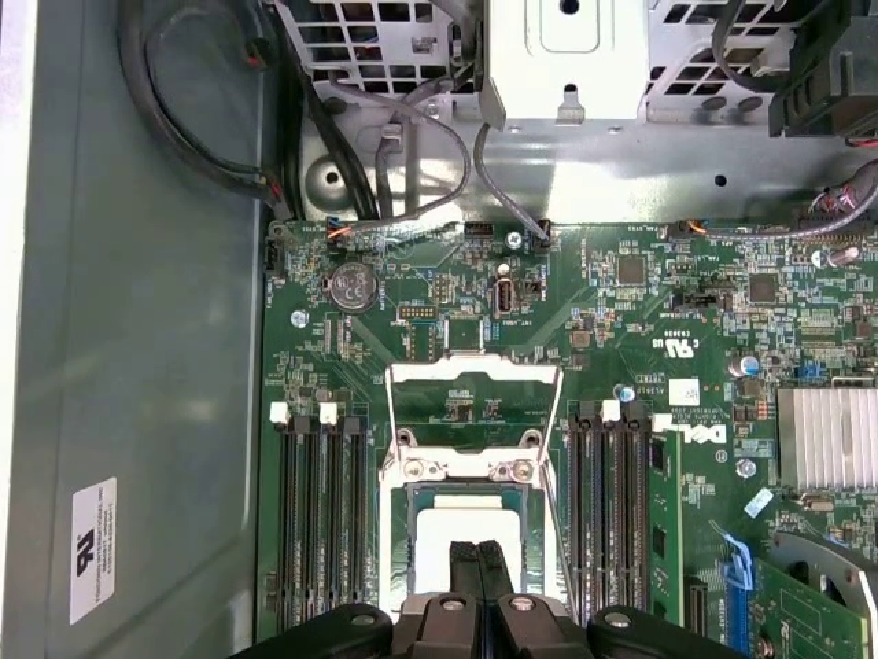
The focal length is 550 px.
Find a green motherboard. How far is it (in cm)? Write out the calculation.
Position in the image: (660, 337)
Edges: (567, 602), (570, 223)
Size in the image = sqrt((570 - 567)^2 + (602 - 223)^2) = 379 px
Real size ≈ 16.3 cm
Depth = focal length * real size / size in the image = 550 * 16.3 / 379 = 23.7 cm
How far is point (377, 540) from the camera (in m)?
0.232
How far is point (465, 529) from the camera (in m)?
0.223
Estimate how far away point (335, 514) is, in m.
0.232
